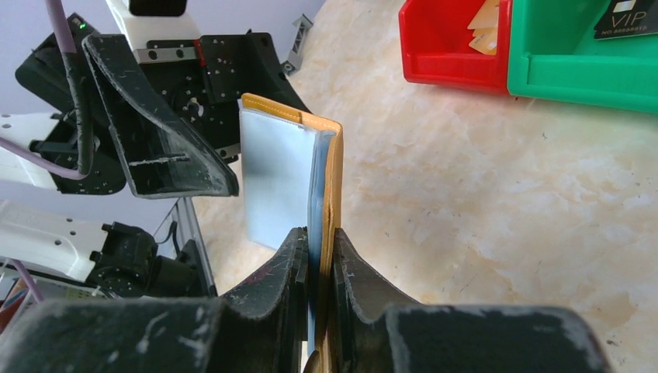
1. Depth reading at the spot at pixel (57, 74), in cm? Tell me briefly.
It's roughly 25.4 cm from the lens.
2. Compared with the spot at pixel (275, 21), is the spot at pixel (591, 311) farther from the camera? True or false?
False.
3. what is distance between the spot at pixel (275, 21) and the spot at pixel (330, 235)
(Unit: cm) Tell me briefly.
The distance is about 71.1 cm.
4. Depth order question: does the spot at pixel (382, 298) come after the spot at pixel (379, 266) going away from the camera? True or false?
False.
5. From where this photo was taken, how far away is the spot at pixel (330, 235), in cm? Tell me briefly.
Its depth is about 11.5 cm.
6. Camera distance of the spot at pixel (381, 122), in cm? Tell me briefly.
Roughly 39.4 cm.
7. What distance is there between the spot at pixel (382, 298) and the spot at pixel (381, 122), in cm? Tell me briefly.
About 33.9 cm apart.
